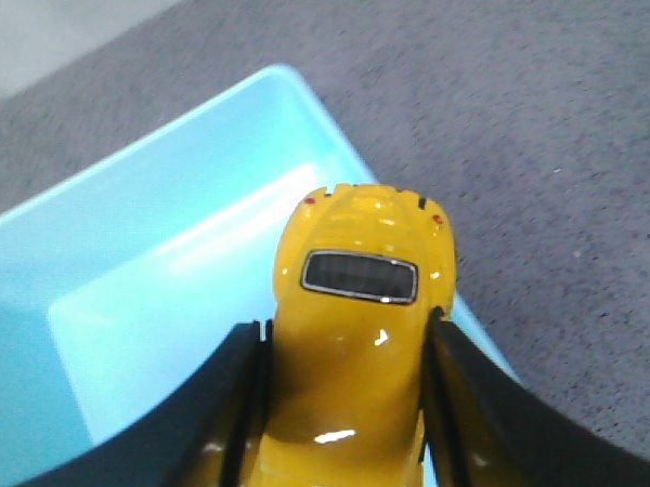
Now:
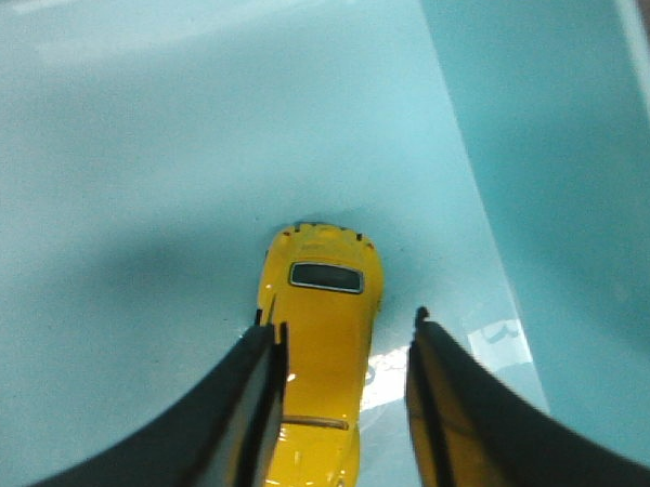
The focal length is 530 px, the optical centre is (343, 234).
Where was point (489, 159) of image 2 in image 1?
hidden
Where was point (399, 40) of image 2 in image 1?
hidden
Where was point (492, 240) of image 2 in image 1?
hidden
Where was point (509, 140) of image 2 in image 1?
hidden
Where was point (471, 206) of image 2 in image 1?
hidden
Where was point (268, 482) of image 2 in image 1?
out of view
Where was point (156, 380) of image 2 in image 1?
hidden
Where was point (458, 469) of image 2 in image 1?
on the gripper
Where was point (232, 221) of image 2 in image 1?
hidden
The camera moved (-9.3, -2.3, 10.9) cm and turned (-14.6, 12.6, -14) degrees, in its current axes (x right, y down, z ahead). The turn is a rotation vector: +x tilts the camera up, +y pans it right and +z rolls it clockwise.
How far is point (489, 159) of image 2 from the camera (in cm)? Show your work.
Match in image 1: hidden, so can't triangulate
Depth by eye ≈ 21.6 cm
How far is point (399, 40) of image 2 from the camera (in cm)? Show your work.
Match in image 1: hidden, so can't triangulate
Depth by eye ≈ 22.9 cm
